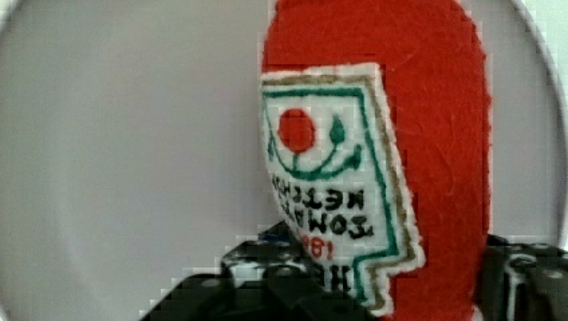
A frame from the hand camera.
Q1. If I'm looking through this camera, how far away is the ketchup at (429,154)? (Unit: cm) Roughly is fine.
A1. Approx. 11 cm.

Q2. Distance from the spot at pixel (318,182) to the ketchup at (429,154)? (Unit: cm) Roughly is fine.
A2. Approx. 3 cm.

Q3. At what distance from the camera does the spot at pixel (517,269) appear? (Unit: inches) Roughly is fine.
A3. Approx. 5 in.

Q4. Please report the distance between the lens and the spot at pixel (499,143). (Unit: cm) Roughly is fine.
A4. Approx. 18 cm.

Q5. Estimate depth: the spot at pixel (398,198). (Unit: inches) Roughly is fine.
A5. Approx. 4 in.

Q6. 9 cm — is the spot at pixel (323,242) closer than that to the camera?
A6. No.

